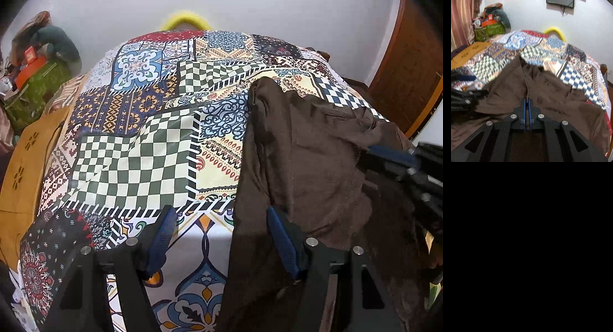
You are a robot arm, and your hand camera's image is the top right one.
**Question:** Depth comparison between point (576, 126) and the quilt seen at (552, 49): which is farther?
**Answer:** My answer is the quilt seen at (552, 49).

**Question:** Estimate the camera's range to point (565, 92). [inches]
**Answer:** Around 6.4 inches.

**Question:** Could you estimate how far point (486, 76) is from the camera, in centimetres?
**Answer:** Maybe 22.4 centimetres.

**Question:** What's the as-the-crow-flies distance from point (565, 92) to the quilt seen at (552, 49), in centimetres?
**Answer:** Approximately 34.9 centimetres.

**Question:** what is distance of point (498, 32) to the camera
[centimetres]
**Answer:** The camera is 115.3 centimetres from point (498, 32).

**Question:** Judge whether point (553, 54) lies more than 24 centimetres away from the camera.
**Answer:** yes

